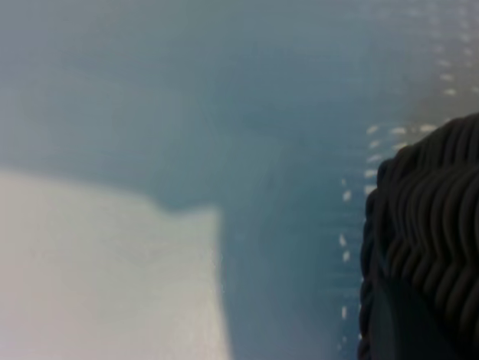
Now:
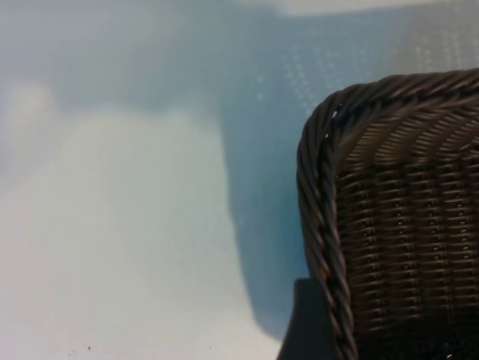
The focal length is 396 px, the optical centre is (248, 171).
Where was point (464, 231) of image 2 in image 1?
out of view
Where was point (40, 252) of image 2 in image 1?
out of view
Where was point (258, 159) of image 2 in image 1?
[288, 119]
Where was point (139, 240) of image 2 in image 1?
[89, 225]
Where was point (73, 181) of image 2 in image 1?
out of view
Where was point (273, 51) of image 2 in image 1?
out of view
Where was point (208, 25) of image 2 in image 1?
out of view
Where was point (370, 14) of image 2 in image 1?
out of view
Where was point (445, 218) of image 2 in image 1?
out of view
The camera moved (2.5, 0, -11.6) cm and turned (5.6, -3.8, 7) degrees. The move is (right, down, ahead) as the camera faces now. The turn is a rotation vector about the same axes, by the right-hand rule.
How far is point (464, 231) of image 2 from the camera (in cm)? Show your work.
Same point in image 1: out of view, so can't triangulate
Depth by eye ≈ 31.8 cm
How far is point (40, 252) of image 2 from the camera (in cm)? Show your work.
Same point in image 1: out of view, so can't triangulate
Depth by eye ≈ 30.5 cm
